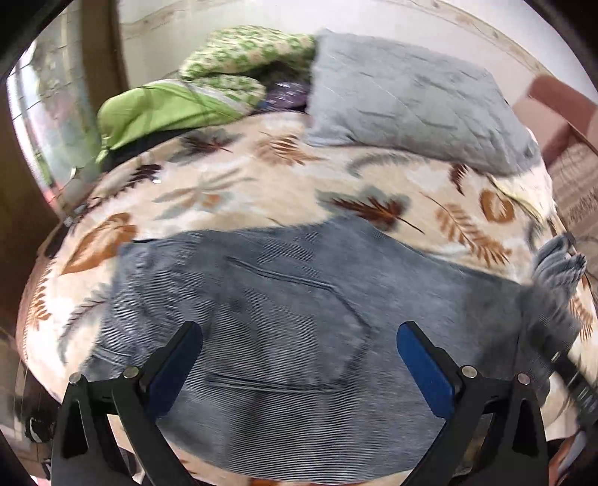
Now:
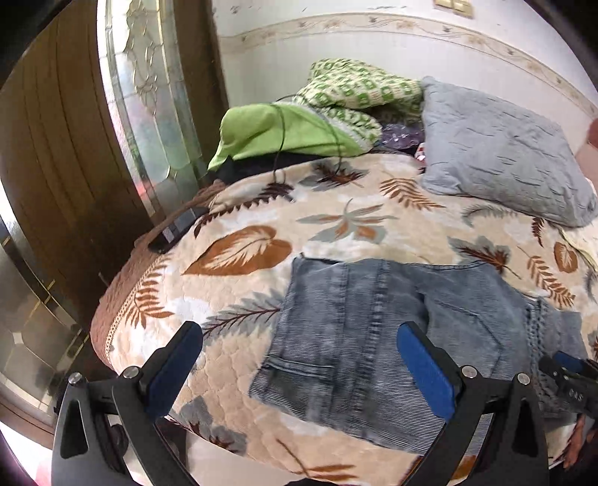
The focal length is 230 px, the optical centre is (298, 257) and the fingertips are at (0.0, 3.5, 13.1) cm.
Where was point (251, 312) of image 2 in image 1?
[96, 303]
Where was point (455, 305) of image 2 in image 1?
[293, 276]
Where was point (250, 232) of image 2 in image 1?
[108, 222]
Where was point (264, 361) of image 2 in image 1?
[90, 350]
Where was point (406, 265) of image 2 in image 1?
[229, 233]
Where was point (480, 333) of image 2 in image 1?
[333, 312]
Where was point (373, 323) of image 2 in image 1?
[167, 307]
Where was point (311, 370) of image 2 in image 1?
[115, 358]
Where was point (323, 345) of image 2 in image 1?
[126, 333]
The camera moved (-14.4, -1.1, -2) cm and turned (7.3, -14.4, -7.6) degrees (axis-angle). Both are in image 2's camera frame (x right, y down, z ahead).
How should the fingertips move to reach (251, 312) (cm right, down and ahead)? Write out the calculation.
Match in image 1: (96, 303)
Lens distortion: too large to triangulate
Estimated depth ≈ 26.7 cm
Right of the camera ≈ -5.6 cm
Down from the camera ≈ 6.6 cm
From the fingertips = (right, down, depth) − fingertips = (-5.6, 6.6, 26.7) − (0.0, 3.5, 13.1) = (-5.6, 3.1, 13.6) cm
Between the fingers? no
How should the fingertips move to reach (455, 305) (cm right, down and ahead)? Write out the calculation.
Match in image 1: (293, 276)
Lens distortion: too large to triangulate
Estimated depth ≈ 22.7 cm
Right of the camera ≈ 19.0 cm
Down from the camera ≈ 5.9 cm
From the fingertips = (right, down, depth) − fingertips = (19.0, 5.9, 22.7) − (0.0, 3.5, 13.1) = (19.0, 2.4, 9.6) cm
Between the fingers? no
